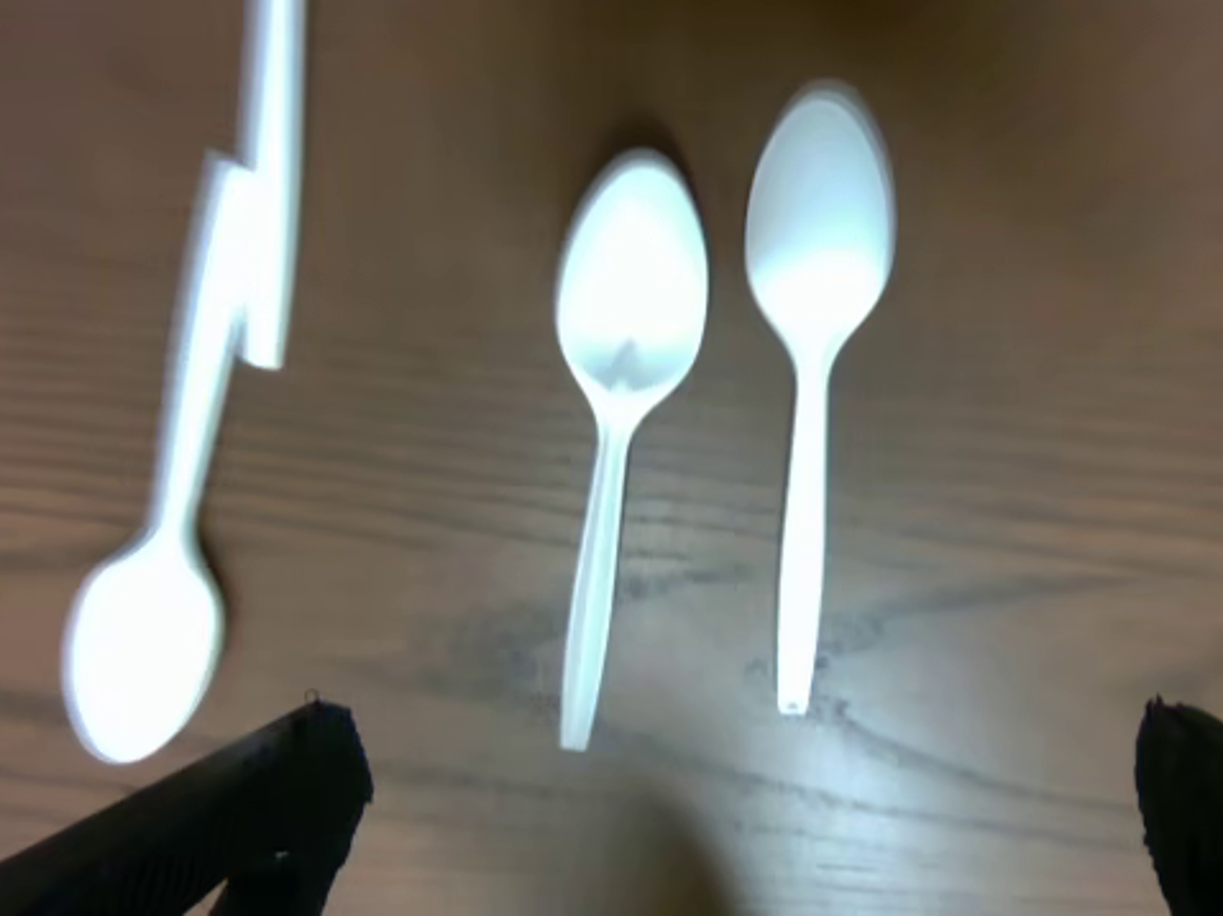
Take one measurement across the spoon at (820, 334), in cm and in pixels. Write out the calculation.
Physical size ≈ 14.3 cm
Endpoints: (820, 83), (820, 615)
Size in the image = 615 - 83 = 532 px
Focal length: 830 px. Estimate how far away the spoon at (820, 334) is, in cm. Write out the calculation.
Depth = focal length · physical size / size in the image = 830 · 14.3 / 532 = 22.3 cm
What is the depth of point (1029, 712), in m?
0.25
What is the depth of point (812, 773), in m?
0.25
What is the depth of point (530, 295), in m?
0.22
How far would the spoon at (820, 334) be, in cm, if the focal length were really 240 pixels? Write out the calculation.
Depth = focal length · physical size / size in the image = 240 · 14.3 / 532 = 6.5 cm
